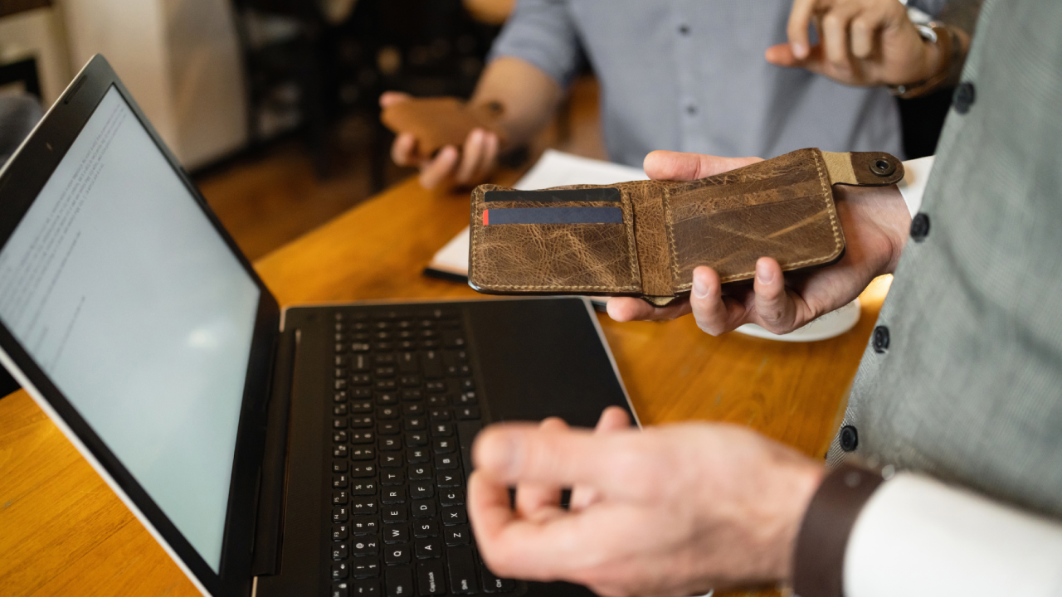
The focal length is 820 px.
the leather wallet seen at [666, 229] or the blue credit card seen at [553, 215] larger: leather wallet
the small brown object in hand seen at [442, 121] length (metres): 0.099
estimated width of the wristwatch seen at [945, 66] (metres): 0.045
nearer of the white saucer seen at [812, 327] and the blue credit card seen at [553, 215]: blue credit card
